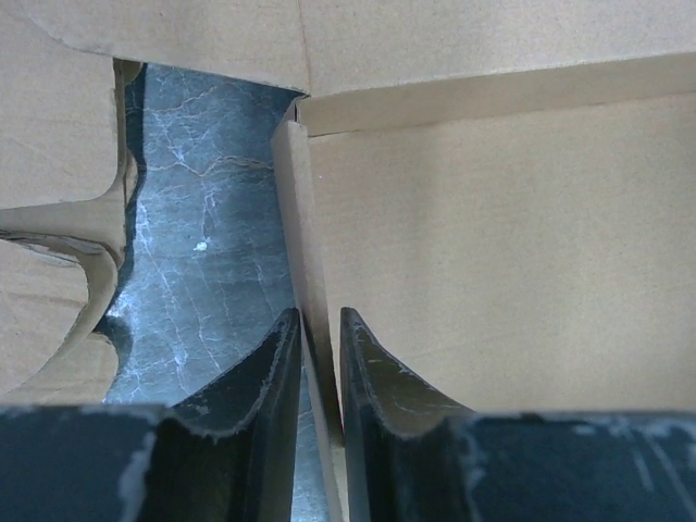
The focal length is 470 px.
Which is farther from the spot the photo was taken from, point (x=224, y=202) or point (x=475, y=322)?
point (x=475, y=322)
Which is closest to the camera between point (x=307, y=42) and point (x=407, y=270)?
point (x=307, y=42)
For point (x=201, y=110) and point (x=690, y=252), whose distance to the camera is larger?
point (x=690, y=252)
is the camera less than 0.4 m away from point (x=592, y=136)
yes
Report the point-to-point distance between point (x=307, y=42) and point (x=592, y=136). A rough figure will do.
0.12 m
